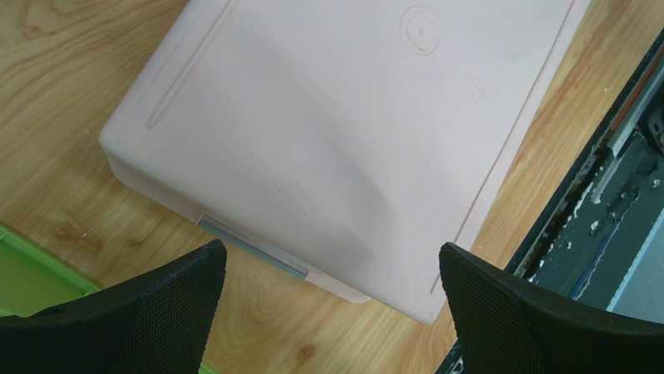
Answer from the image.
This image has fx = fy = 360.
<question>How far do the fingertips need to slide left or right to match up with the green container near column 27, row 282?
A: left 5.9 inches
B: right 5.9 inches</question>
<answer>A</answer>
